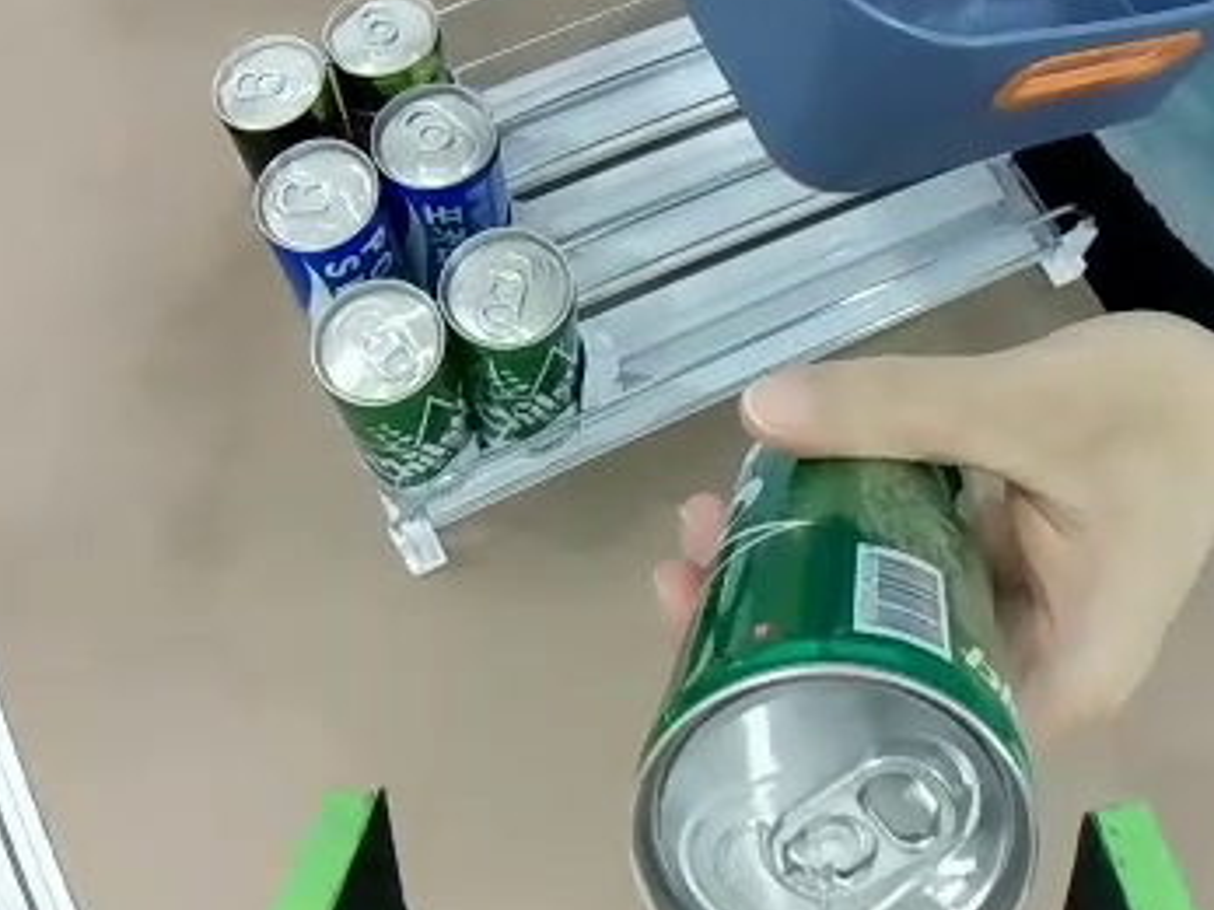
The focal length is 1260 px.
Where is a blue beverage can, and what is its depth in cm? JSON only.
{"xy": [439, 131], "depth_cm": 49.4}
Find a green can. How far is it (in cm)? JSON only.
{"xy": [383, 362], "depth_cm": 46.2}
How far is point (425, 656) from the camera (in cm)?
56.8
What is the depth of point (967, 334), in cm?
63.4
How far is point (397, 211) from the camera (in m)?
0.511
